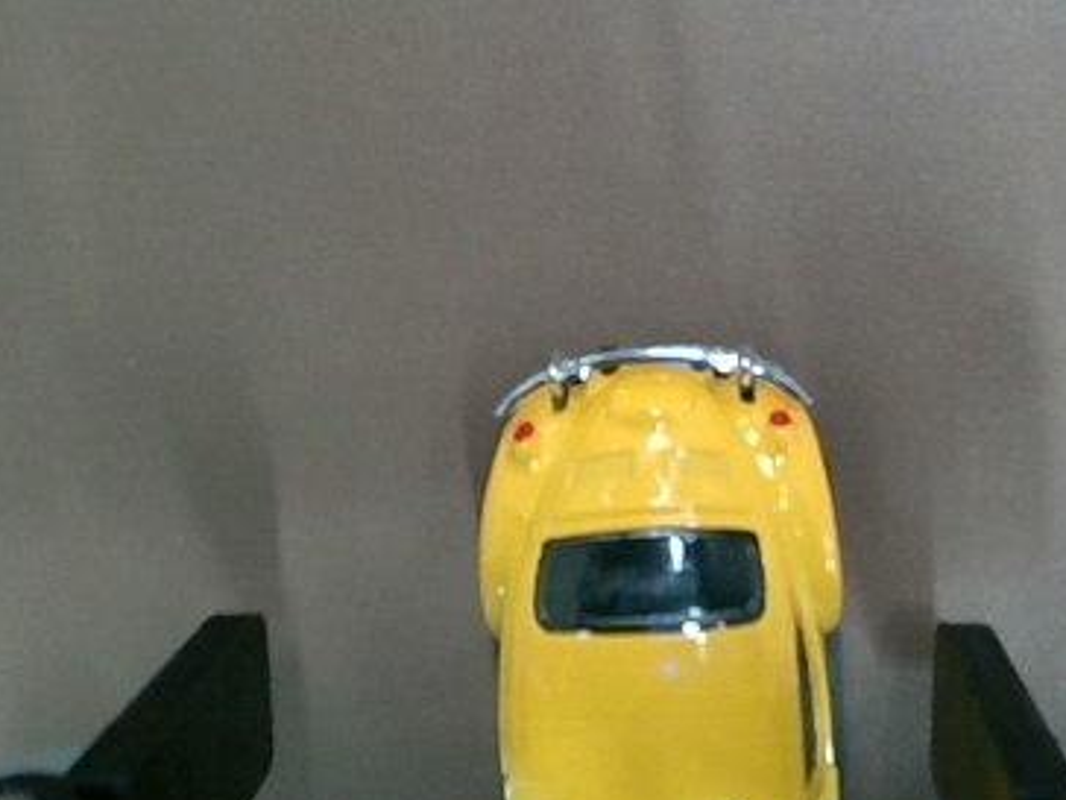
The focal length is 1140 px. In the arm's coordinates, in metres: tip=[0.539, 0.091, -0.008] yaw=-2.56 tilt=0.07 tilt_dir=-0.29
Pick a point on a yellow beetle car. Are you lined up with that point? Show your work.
Yellow beetle car: pixel (657, 537)
Spot straight below the gripper: (611, 648)
Error right in the picture ~ 0.009 m
Error up in the picture ~ 0.028 m
Picture right, in the arm's axes = (cos(yaw), sin(yaw)) = (cos(-2.56), sin(-2.56)) = (-0.836, -0.549)
Picture up, in the arm's axes = (-sin(yaw), cos(yaw)) = (0.549, -0.836)
Move = error right * picture right + error up * picture up = 0.009 * (-0.836, -0.549) + 0.028 * (0.549, -0.836) = (0.008, -0.028) m
Goal = tip + move = (0.539, 0.091) + (0.008, -0.028) = (0.547, 0.063) m
Length of the move = sqrt(0.008**2 + (-0.028)**2) = 0.029 m
Lined up (within 0.02 m)? 0.029 >= 0.02, so no
